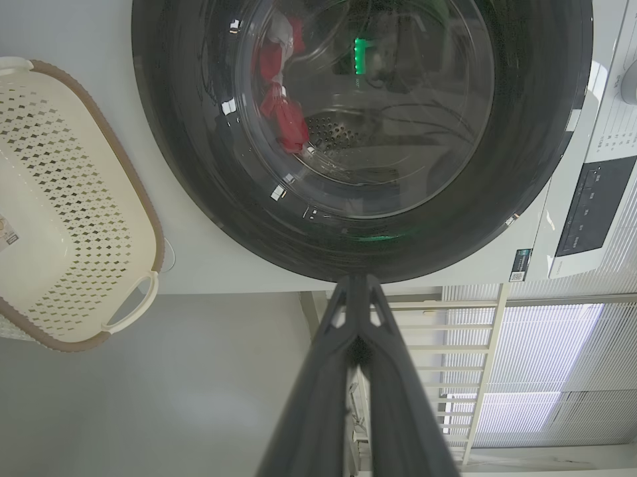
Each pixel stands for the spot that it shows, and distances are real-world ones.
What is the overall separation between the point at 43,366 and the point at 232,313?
1.846 feet

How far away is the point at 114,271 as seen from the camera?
491 mm

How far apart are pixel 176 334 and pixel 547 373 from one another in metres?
2.09

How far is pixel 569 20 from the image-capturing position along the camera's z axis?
0.27 meters

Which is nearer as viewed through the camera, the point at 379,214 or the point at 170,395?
the point at 379,214

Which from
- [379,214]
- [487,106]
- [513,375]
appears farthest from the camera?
[513,375]

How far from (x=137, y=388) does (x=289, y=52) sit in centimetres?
63.8

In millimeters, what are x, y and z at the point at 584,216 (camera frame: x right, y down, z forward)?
(384, -31, 420)

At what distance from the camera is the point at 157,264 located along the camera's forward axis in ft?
1.65

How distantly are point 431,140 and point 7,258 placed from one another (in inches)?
22.08

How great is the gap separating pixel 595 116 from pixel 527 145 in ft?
0.35

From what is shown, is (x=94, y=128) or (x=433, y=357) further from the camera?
(x=433, y=357)

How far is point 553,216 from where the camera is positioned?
42.3 cm

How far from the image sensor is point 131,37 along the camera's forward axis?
13.72 inches

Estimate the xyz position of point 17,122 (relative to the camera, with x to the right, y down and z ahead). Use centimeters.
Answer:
(-37.2, -14.4, 42.0)

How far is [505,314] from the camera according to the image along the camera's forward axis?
1.61 m

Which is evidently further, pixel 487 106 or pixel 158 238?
pixel 158 238

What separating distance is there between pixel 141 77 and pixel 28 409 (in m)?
0.45

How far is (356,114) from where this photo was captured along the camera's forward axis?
17.67 inches

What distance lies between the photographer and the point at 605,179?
387 millimetres

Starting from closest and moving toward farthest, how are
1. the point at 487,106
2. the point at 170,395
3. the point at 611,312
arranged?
the point at 487,106 → the point at 170,395 → the point at 611,312

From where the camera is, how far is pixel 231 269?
0.56m

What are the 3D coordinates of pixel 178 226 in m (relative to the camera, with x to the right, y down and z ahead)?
(-0.214, -0.019, 0.524)
